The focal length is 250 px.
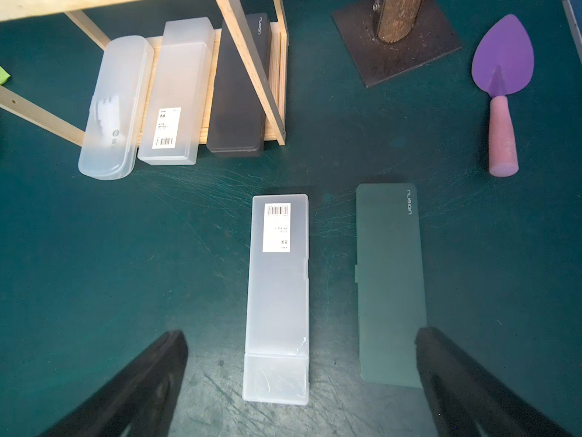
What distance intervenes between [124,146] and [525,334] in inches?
21.05

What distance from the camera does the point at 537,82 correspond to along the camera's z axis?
31.4 cm

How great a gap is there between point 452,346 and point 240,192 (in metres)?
0.30

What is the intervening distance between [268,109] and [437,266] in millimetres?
260

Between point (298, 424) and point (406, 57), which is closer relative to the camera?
point (298, 424)

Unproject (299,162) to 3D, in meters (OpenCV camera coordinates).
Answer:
(0.012, -0.073, 0.344)

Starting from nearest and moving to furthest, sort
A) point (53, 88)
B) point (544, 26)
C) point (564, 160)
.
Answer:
point (564, 160)
point (544, 26)
point (53, 88)

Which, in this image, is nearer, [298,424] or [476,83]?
[298,424]

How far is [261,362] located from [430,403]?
224mm

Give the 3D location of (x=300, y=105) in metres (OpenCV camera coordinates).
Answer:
(0.015, -0.158, 0.361)

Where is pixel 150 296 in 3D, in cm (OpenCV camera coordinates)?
(-18.6, 9.5, 33.6)

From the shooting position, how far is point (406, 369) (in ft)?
0.85

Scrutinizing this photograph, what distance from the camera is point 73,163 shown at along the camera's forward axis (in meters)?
0.40

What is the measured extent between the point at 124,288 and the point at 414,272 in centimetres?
37.0

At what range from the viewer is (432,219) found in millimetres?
303

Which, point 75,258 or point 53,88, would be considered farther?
point 53,88

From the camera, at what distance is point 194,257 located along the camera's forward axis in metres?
0.34

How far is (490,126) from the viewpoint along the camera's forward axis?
0.975ft

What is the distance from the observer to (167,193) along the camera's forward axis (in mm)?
365

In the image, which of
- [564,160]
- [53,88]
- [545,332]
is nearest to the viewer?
[545,332]

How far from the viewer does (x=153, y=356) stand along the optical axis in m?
0.08

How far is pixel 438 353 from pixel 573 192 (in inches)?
14.01

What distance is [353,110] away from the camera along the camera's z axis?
346 mm
